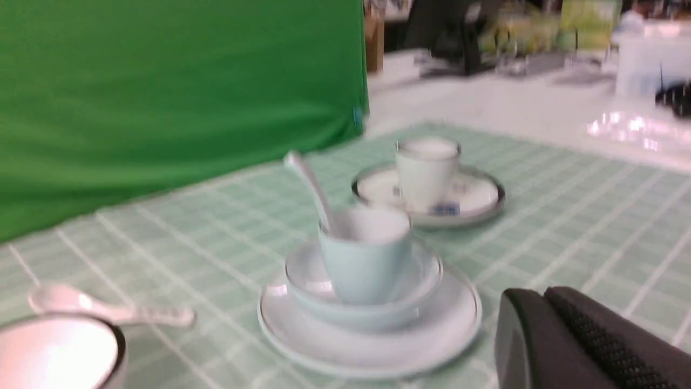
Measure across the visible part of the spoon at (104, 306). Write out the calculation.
Real size: about 13.5 cm
Edge pixels: (29, 296), (194, 319)
Size in pixels = sqrt((194 - 29)^2 + (319 - 296)^2) = 167 px
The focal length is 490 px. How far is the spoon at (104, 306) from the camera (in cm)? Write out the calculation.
Depth = focal length * real size / size in pixels = 490 * 13.5 / 167 = 39.6 cm
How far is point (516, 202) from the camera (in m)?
0.642
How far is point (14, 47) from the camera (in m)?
0.503
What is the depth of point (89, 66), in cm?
56.0
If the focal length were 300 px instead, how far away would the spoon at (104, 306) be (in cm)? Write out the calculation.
Depth = focal length * real size / size in pixels = 300 * 13.5 / 167 = 24.3 cm
